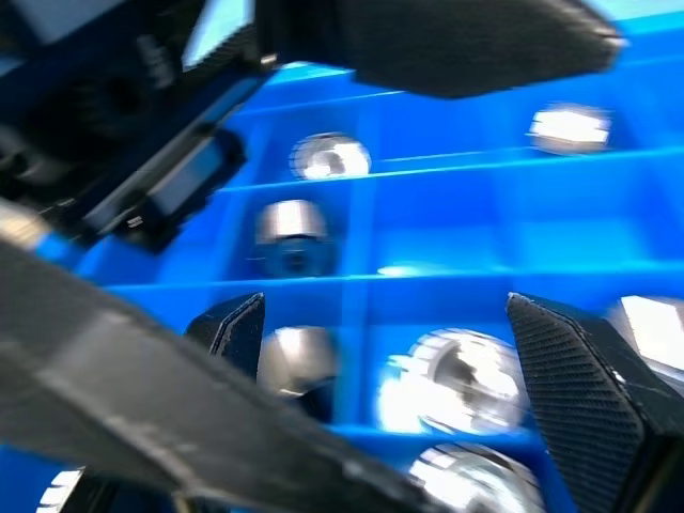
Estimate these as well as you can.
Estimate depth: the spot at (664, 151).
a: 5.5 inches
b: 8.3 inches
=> a
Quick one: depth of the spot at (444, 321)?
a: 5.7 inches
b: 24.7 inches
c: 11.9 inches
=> a
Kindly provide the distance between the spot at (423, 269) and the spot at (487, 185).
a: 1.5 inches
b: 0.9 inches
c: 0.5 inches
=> a
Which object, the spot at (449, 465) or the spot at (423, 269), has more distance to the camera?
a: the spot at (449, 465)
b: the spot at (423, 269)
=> b
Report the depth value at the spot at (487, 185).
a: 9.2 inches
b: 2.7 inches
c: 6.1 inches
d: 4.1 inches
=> c
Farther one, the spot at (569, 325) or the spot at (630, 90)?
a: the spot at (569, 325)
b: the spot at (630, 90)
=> b
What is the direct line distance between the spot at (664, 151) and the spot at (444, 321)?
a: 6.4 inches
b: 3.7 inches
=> b
